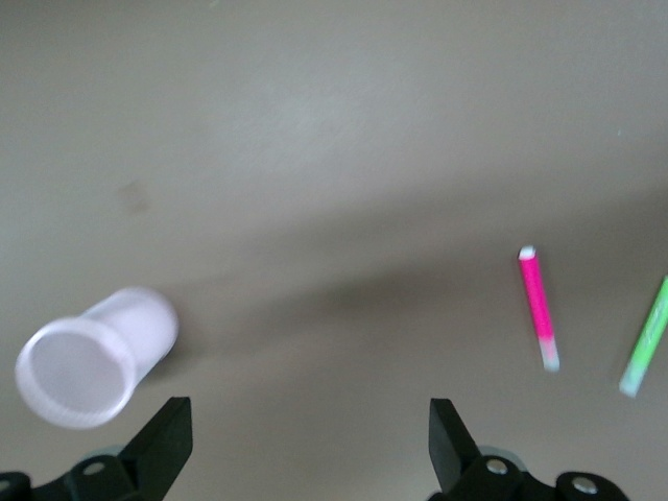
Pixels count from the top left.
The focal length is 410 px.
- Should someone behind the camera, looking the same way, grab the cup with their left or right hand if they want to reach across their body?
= right
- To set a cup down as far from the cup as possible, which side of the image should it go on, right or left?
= right
